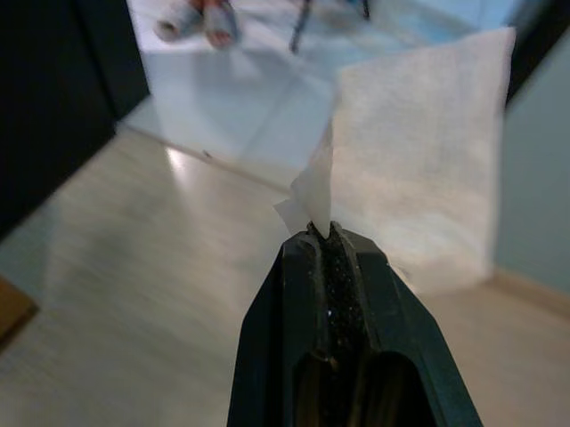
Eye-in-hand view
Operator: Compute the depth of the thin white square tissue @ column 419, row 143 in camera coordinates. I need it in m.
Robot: 0.12
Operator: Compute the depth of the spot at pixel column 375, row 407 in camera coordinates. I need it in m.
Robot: 0.06
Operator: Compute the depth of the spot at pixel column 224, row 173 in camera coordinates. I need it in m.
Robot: 0.95
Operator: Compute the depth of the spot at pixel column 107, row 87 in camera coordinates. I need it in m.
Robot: 0.90
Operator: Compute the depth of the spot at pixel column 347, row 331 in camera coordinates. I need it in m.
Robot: 0.06
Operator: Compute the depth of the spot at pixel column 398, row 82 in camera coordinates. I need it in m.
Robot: 0.11
